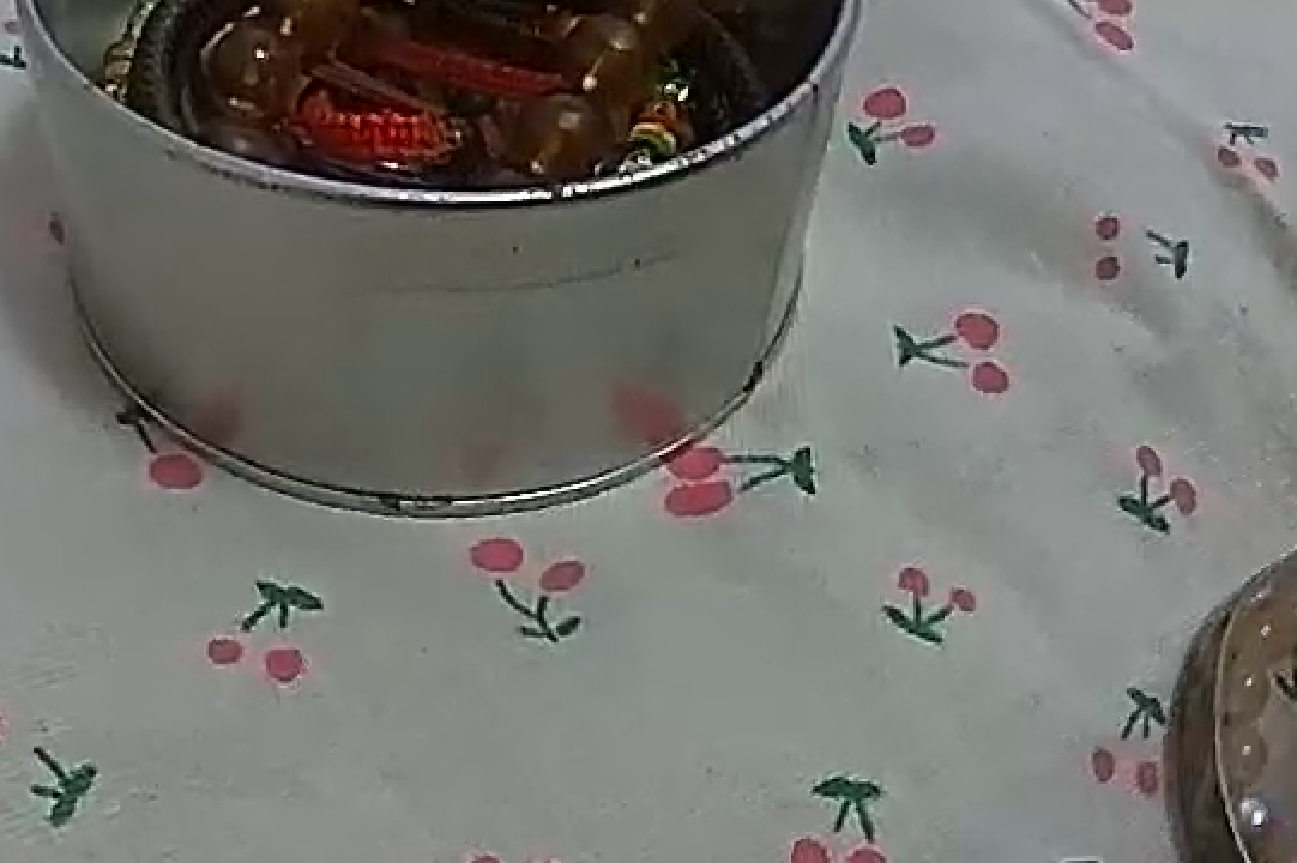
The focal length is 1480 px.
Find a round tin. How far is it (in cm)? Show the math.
Position in the image: (332, 336)
Edge pixels: (41, 125), (828, 125)
Size in pixels = 828 − 41 = 787 px
True size ≈ 8.1 cm
Distance = focal length × true size ÷ size in pixels = 1480 × 8.1 ÷ 787 = 15.2 cm
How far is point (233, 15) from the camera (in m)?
0.178
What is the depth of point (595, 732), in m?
0.150
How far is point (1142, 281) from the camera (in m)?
0.183
